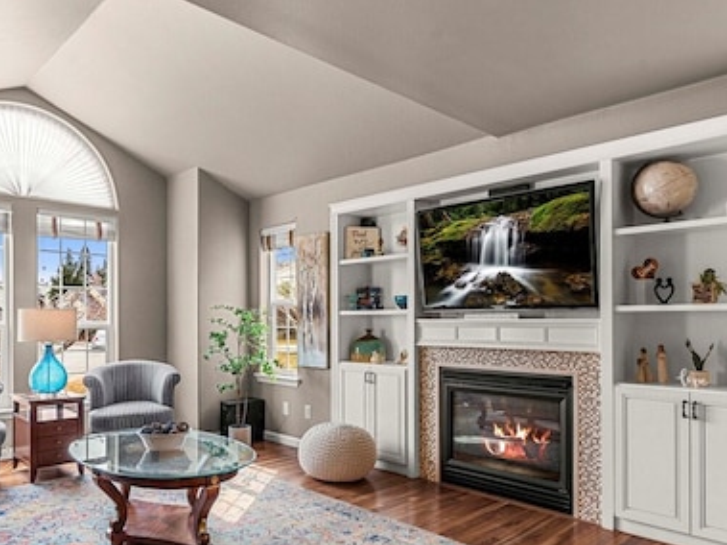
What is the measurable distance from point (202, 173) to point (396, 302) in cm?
242

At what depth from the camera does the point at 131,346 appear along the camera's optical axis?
19.4 feet

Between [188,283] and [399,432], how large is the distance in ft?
8.75

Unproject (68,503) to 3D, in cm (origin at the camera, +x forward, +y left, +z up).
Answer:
(369, 195, -152)

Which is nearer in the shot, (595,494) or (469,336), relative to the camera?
(595,494)

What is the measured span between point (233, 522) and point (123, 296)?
10.6 ft

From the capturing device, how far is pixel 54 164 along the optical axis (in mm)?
5562

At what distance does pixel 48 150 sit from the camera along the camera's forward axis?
554cm

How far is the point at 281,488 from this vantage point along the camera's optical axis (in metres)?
4.15

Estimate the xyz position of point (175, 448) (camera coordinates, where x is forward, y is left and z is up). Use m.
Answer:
(3.29, 1.08, -1.01)

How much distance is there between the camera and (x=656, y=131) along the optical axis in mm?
3525

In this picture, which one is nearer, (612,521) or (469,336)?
(612,521)

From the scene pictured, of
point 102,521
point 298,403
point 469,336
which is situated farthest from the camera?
point 298,403

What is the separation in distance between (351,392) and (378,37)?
3.03 m

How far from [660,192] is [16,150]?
17.1ft

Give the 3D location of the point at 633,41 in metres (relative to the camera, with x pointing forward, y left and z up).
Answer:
(2.89, -1.20, 1.03)

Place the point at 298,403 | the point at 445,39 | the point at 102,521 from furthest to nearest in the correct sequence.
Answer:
the point at 298,403
the point at 102,521
the point at 445,39

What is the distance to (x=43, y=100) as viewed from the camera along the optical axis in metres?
5.49

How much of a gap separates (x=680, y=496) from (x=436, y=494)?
1.50m

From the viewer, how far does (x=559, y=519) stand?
3.67m

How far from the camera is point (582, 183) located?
372 cm

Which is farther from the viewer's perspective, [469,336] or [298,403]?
[298,403]

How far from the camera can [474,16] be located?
2628mm
